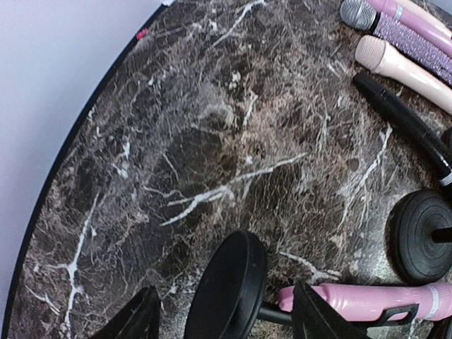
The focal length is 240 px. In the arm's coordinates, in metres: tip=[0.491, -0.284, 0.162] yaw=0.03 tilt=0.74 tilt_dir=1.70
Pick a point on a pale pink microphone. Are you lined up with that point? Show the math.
Pale pink microphone: at (357, 303)
Going straight down, the gripper lands at: (232, 282)
Offset right in the image ≈ 0.100 m
Offset up in the image ≈ -0.033 m
Image right, in the arm's axes = (cos(yaw), sin(yaw)) = (cos(0.03), sin(0.03)) = (1.000, 0.030)
Image up, in the arm's axes = (-sin(yaw), cos(yaw)) = (-0.030, 1.000)
Move = offset right × image right + offset up × image up = 0.100 × (1.000, 0.030) + (-0.033) × (-0.030, 1.000) = (0.101, -0.030) m
Goal = tip + move = (0.491, -0.284) + (0.101, -0.030) = (0.592, -0.314) m
Distance to move = √(0.101² + (-0.030)²) = 0.105 m
Lined up (within 0.02 m)? 0.105 ≥ 0.02, so no
